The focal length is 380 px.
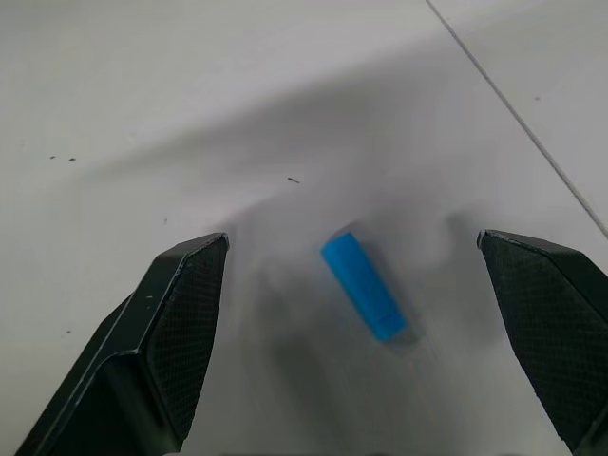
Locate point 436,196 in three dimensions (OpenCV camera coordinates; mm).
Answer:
(48, -11, 132)

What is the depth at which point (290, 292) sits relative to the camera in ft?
0.370

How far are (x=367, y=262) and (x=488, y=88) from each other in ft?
0.331

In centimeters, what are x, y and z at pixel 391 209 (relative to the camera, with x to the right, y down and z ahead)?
(3.2, -0.6, 12.8)

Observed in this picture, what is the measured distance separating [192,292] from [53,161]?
8.2cm

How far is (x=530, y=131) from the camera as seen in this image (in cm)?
15.1

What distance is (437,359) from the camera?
10.8 centimetres

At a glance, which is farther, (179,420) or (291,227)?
(291,227)

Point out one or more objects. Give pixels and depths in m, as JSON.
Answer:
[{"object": "cap", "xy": [364, 286], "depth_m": 0.111}]

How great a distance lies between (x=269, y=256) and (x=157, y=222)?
0.037 metres

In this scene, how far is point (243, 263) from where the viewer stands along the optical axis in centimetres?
11.5

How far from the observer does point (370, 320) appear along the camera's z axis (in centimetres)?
10.8

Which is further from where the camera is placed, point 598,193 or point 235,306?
point 598,193

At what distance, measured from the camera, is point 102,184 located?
12.1cm

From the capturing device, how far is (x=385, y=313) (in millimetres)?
109

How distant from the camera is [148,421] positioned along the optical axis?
0.200 ft

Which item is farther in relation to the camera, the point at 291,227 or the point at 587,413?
the point at 291,227

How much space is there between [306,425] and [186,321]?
0.049m
